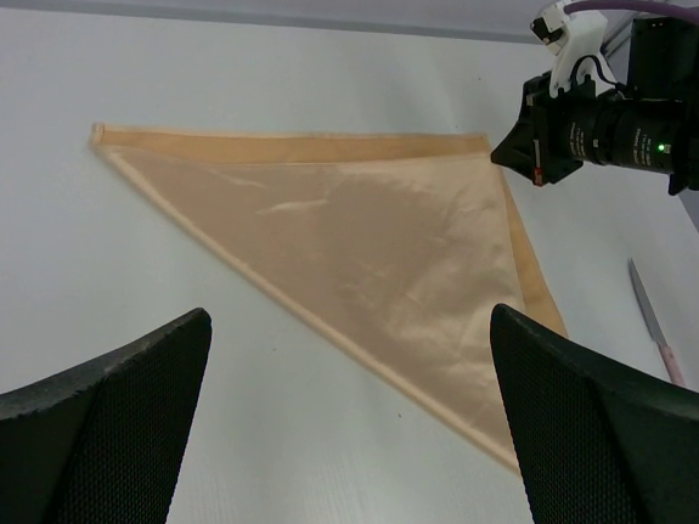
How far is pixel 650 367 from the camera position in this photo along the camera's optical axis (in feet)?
1.90

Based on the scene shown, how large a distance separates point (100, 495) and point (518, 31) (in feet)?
2.83

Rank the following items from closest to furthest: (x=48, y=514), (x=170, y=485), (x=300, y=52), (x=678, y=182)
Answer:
(x=48, y=514) → (x=170, y=485) → (x=678, y=182) → (x=300, y=52)

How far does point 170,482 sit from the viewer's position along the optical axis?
4.64 inches

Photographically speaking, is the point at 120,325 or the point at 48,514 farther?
the point at 120,325

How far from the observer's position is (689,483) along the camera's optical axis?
0.200ft

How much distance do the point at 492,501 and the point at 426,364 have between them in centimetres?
14.1

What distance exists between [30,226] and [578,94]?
50.5cm

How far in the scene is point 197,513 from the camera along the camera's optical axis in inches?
14.70

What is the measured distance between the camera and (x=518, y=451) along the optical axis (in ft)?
0.41

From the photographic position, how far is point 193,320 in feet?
0.44

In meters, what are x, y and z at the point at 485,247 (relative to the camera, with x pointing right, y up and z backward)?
(0.162, 0.017, -0.566)

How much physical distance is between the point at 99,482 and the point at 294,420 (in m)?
0.35

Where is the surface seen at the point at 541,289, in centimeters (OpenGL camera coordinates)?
(22.9, -3.3, -56.8)

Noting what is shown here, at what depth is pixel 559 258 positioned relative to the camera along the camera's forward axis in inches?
23.55

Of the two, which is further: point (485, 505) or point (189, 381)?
point (485, 505)

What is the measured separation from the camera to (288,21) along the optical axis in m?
0.62

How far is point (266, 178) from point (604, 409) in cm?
46.0

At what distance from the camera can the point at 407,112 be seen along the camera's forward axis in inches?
24.09

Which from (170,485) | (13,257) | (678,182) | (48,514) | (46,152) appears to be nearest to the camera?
(48,514)

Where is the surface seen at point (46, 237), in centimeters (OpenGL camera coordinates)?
(-26.7, 2.1, -41.7)

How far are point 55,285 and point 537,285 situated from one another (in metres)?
0.50

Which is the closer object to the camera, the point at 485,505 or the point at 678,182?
the point at 678,182
